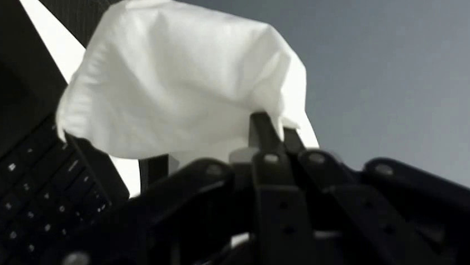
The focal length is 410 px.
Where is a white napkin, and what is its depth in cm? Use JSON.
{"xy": [189, 66], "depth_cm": 16.5}
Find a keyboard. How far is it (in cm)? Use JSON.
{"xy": [37, 195], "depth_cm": 30.7}
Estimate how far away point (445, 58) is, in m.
1.32
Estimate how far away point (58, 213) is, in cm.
32.3
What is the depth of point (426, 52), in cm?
134.0
